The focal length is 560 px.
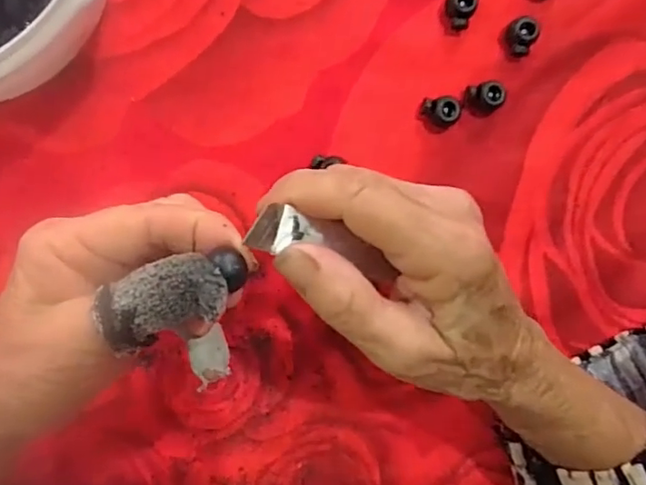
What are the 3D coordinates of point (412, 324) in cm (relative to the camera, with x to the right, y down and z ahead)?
(2.9, 2.8, 20.0)

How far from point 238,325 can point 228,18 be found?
0.159 m

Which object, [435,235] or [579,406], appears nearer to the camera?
[435,235]

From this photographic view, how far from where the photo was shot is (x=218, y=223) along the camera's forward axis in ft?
0.631

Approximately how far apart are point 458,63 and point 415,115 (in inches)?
1.40

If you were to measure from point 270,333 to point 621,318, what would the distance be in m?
0.185

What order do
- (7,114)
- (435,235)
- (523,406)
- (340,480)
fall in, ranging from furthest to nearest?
(340,480) > (7,114) > (523,406) > (435,235)

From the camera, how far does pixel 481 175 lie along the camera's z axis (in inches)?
12.08

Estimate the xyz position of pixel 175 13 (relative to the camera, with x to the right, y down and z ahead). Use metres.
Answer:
(-0.076, -0.117, 0.271)

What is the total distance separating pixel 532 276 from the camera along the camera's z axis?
310 mm

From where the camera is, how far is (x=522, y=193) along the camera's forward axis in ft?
1.016

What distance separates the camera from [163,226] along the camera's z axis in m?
0.193

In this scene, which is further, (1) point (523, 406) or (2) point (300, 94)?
(2) point (300, 94)

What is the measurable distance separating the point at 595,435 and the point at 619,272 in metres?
0.108

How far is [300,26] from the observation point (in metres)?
0.285

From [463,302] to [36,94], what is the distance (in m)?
0.220

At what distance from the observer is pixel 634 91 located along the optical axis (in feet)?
1.050

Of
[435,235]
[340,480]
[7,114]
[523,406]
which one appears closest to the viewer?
[435,235]

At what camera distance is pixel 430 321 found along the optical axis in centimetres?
20.3

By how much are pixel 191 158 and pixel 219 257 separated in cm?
11.3

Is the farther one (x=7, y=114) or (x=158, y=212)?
(x=7, y=114)

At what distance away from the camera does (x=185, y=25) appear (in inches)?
10.74

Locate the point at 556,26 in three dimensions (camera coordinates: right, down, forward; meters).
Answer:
(0.118, -0.113, 0.306)
